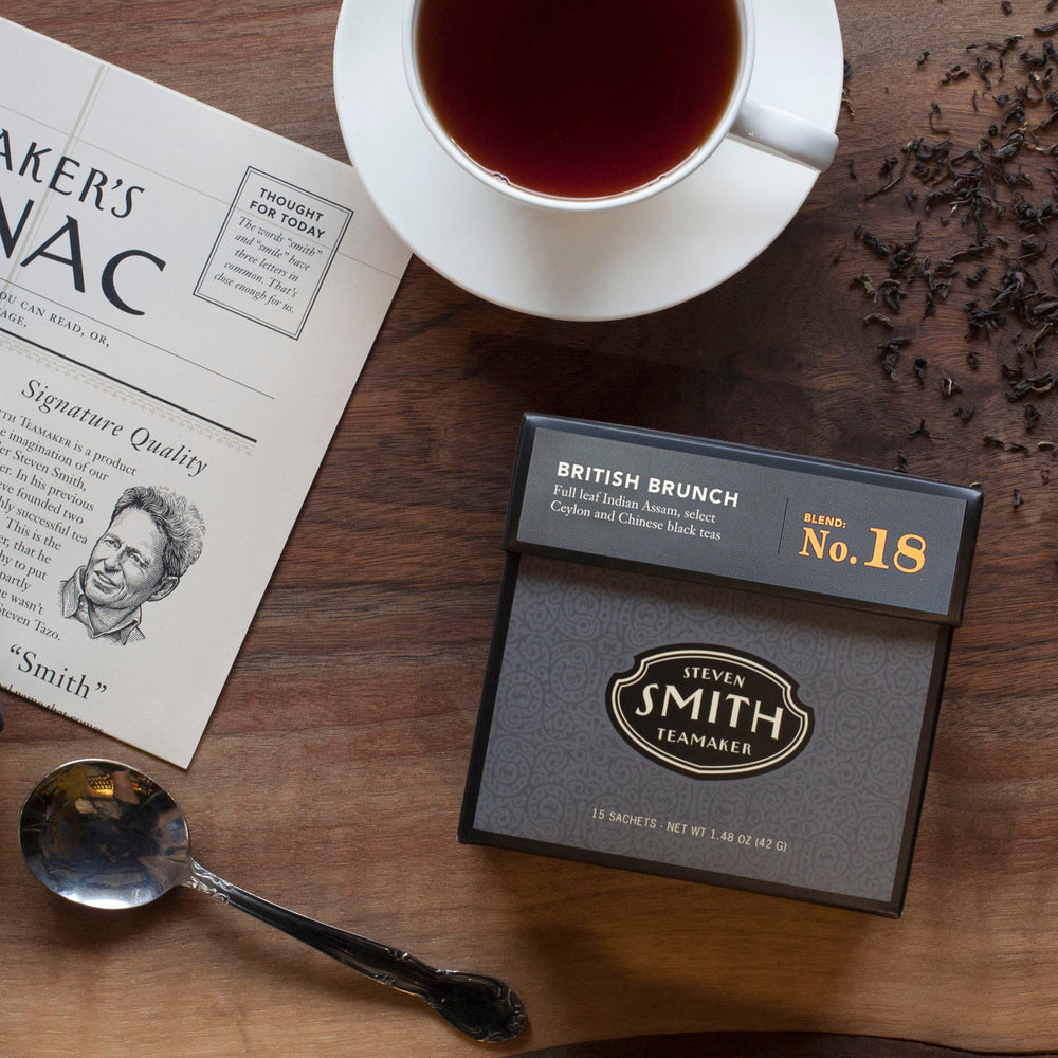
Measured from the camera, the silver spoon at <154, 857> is 0.441 meters away.
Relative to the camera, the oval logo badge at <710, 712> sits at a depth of 0.397 meters.
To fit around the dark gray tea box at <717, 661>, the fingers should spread 0.118 meters.
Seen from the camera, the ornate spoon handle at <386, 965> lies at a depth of 0.435 meters.
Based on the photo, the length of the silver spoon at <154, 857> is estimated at 0.161 meters.
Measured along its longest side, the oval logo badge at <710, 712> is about 0.055 meters.
